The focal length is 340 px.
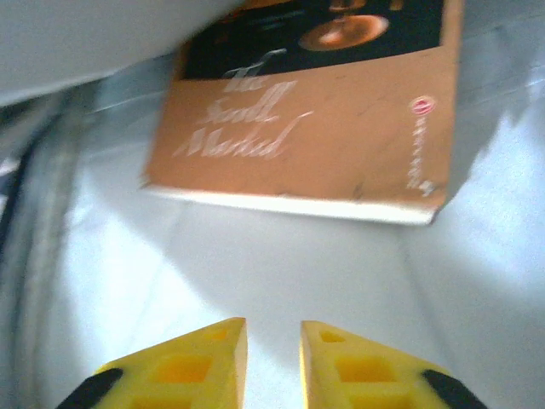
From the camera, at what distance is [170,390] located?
2.28 inches

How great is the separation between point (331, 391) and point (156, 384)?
0.031 meters

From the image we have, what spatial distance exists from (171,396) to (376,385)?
36mm

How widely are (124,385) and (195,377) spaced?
0.64 inches

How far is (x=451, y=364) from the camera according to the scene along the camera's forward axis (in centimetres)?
12.9

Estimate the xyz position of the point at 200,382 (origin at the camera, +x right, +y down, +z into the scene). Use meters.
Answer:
(-0.013, 0.032, 0.061)

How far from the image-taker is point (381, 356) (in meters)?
0.070

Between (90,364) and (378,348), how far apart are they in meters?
0.190

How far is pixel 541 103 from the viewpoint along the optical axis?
0.143 metres

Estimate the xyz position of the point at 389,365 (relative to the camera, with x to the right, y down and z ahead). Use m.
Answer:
(0.024, 0.032, 0.068)

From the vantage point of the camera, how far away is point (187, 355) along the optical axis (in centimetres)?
7.0

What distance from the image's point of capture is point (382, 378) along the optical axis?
7.1 cm

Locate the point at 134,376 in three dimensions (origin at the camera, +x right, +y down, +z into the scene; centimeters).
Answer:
(-2.5, 3.1, 6.2)

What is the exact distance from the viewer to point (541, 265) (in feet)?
0.420

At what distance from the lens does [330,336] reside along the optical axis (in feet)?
0.262

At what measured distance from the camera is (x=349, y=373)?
0.234 ft
